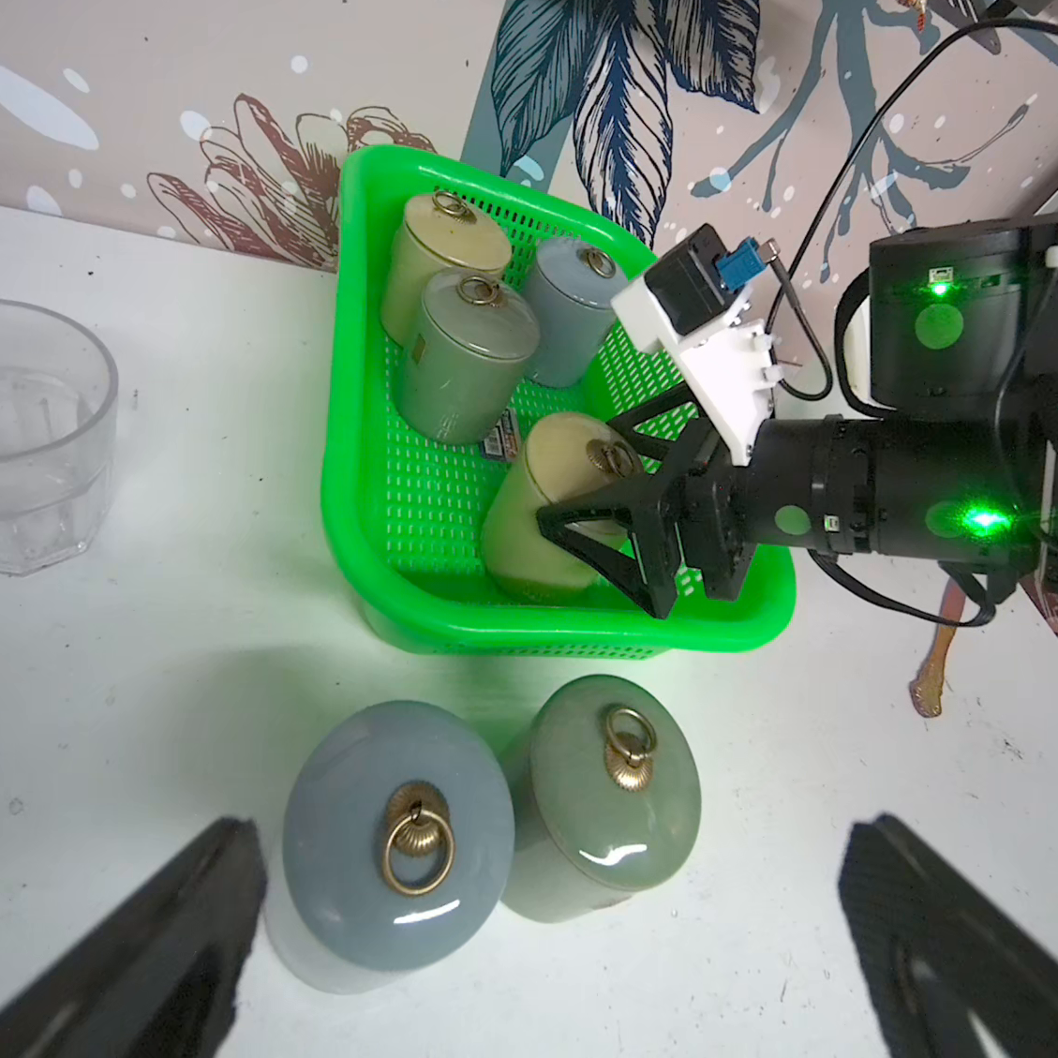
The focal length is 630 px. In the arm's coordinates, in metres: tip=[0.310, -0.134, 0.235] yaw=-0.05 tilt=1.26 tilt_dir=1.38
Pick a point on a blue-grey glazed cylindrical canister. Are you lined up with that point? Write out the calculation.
Blue-grey glazed cylindrical canister: pixel (390, 868)
Where the gripper would land if lowered vertically: (319, 1016)
Offset right in the picture ≈ 0.000 m
Offset up in the picture ≈ 0.026 m
Picture right, in the arm's axes = (cos(yaw), sin(yaw)) = (cos(-0.05), sin(-0.05)) = (0.999, -0.050)
Picture up, in the arm's axes = (-sin(yaw), cos(yaw)) = (0.050, 0.999)
Move = offset right × picture right + offset up × picture up = 0.000 × (0.999, -0.050) + 0.026 × (0.050, 0.999) = (0.001, 0.026) m
Target = tip + move = (0.310, -0.134) + (0.001, 0.026) = (0.311, -0.108) m
Distance to move = √(0.001² + 0.026²) = 0.026 m
Lined up (within 0.02 m)? 0.026 ≥ 0.02, so no
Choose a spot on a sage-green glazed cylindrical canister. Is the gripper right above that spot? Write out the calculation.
Sage-green glazed cylindrical canister: pixel (602, 770)
Where the gripper would land if lowered vertically: (319, 1016)
Offset right in the picture ≈ 0.077 m
Offset up in the picture ≈ 0.067 m
Picture right, in the arm's axes = (cos(yaw), sin(yaw)) = (cos(-0.05), sin(-0.05)) = (0.999, -0.050)
Picture up, in the arm's axes = (-sin(yaw), cos(yaw)) = (0.050, 0.999)
Move = offset right × picture right + offset up × picture up = 0.077 × (0.999, -0.050) + 0.067 × (0.050, 0.999) = (0.080, 0.063) m
Target = tip + move = (0.310, -0.134) + (0.080, 0.063) = (0.390, -0.071) m
Distance to move = √(0.080² + 0.063²) = 0.102 m
Lined up (within 0.02 m)? 0.102 ≥ 0.02, so no
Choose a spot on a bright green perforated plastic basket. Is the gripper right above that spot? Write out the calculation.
Bright green perforated plastic basket: pixel (409, 489)
Where the gripper would land if lowered vertically: (319, 1016)
Offset right in the picture ≈ -0.008 m (measured parallel to the ground, though from here the point appears right of the landing spot)
Offset up in the picture ≈ 0.250 m
Picture right, in the arm's axes = (cos(yaw), sin(yaw)) = (cos(-0.05), sin(-0.05)) = (0.999, -0.050)
Picture up, in the arm's axes = (-sin(yaw), cos(yaw)) = (0.050, 0.999)
Move = offset right × picture right + offset up × picture up = -0.008 × (0.999, -0.050) + 0.250 × (0.050, 0.999) = (0.005, 0.250) m
Target = tip + move = (0.310, -0.134) + (0.005, 0.250) = (0.315, 0.116) m
Distance to move = √(0.005² + 0.250²) = 0.250 m
Lined up (within 0.02 m)? 0.250 ≥ 0.02, so no
